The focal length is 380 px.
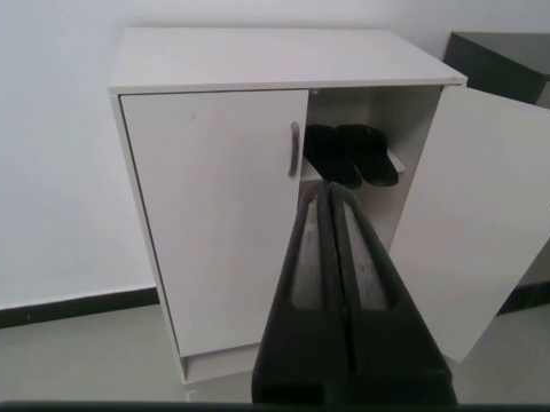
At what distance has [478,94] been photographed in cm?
49.6

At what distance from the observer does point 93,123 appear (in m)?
0.680

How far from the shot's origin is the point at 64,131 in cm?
67.9

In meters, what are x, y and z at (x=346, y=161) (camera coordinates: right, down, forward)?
(0.125, -0.077, 0.653)

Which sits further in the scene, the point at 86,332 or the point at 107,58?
the point at 86,332

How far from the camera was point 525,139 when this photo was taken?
49.0 cm

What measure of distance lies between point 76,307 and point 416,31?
0.975 m

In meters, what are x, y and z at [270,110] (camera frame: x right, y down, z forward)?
(-0.004, -0.117, 0.464)

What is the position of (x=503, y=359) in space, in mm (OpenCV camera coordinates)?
(598, 403, 941)

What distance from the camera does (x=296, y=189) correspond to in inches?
21.72

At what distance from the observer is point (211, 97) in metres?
0.437

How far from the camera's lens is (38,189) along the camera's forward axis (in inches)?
29.03

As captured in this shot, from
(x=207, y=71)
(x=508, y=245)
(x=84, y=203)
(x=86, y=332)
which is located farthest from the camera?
(x=86, y=332)

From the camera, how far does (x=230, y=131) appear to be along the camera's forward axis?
1.538ft

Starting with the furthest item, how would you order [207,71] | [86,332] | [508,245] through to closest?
[86,332]
[508,245]
[207,71]

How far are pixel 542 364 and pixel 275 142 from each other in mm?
974

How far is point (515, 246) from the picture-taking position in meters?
0.578

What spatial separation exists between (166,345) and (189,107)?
0.672 meters

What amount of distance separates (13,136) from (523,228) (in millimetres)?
850

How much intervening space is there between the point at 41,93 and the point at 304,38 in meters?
0.435

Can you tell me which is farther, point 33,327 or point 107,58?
point 33,327

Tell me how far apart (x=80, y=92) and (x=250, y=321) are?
506 mm

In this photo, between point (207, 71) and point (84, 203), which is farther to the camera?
point (84, 203)
